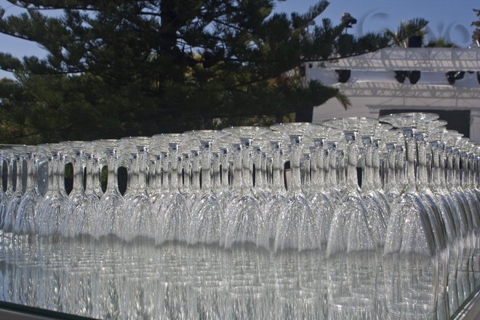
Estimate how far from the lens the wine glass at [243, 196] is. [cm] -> 146.4cm
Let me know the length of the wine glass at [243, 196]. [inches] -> 7.3in
